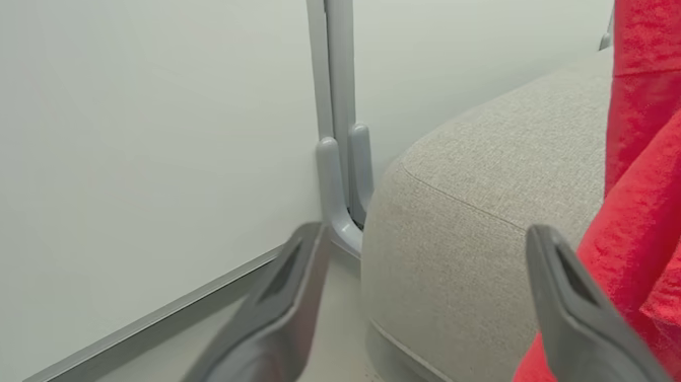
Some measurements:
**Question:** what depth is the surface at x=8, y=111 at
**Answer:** 52.2 cm

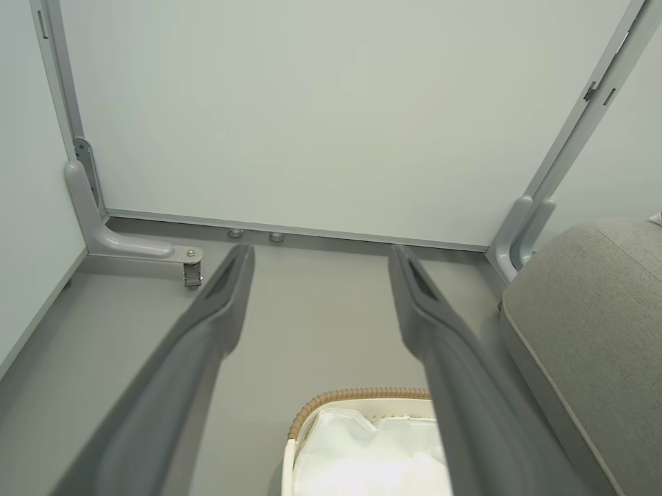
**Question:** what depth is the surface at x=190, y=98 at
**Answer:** 58.3 cm

